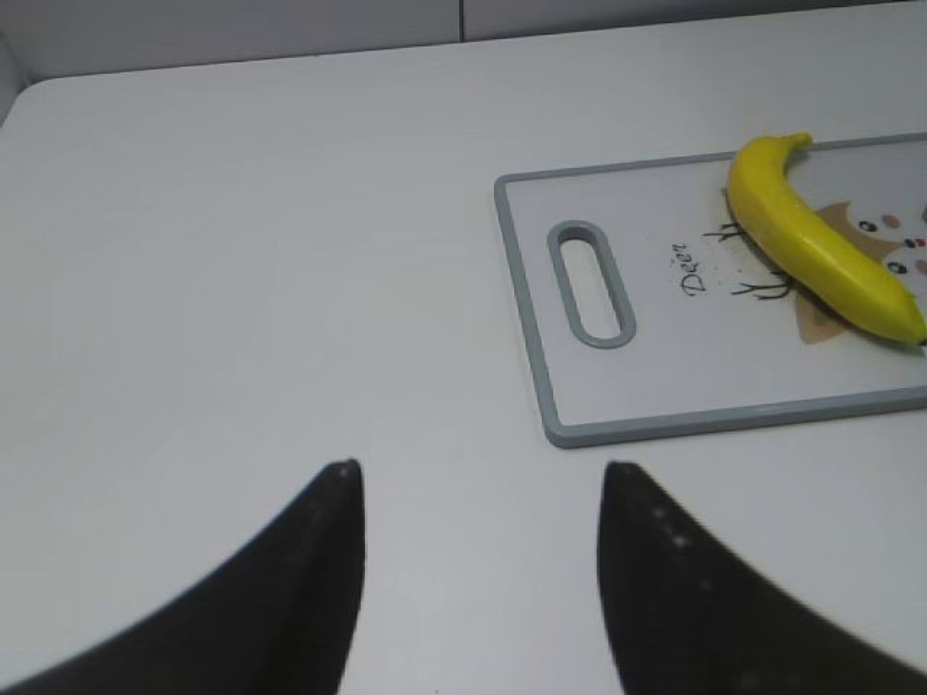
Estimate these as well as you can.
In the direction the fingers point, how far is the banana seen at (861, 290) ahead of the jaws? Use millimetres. 277 mm.
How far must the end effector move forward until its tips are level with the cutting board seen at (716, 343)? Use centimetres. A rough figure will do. 28 cm.
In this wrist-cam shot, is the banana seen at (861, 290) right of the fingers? Yes.
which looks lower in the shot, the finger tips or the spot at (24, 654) The spot at (24, 654).
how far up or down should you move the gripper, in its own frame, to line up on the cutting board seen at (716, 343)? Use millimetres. 82 mm down.
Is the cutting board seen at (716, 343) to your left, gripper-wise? No.
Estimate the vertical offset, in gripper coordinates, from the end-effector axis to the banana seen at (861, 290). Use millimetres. 48 mm down.
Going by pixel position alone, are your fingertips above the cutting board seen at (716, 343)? No.
